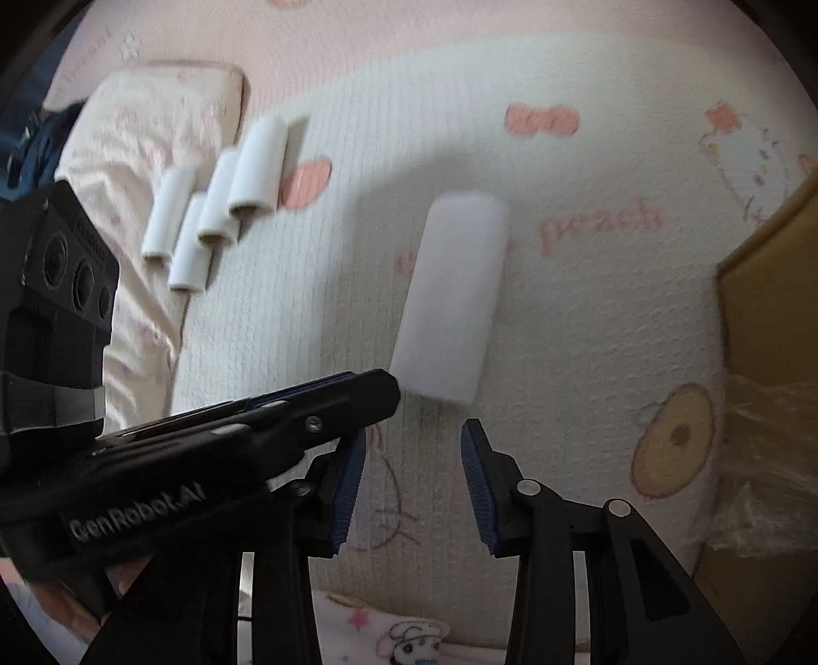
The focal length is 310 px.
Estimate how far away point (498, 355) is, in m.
0.140
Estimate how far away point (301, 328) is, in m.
0.183
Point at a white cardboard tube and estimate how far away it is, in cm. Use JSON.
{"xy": [444, 333], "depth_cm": 13.6}
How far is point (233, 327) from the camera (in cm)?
21.1
